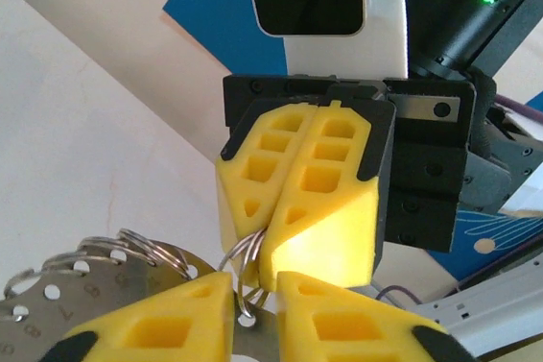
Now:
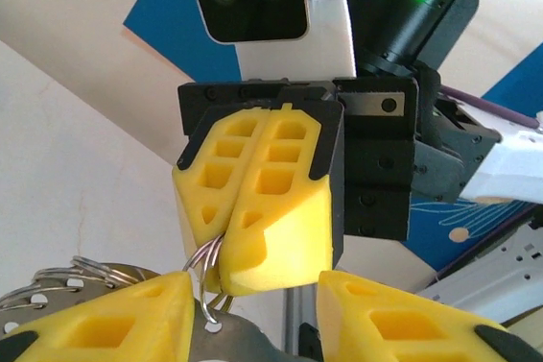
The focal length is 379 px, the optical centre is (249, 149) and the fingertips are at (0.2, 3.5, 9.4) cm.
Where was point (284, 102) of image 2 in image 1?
[333, 99]
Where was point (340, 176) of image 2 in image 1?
[386, 179]
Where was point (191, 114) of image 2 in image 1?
[235, 106]
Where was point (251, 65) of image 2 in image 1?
[299, 60]
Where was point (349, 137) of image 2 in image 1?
[397, 140]
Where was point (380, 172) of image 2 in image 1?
[427, 178]
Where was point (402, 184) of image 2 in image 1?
[449, 193]
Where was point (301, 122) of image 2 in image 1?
[350, 121]
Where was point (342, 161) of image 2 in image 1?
[389, 164]
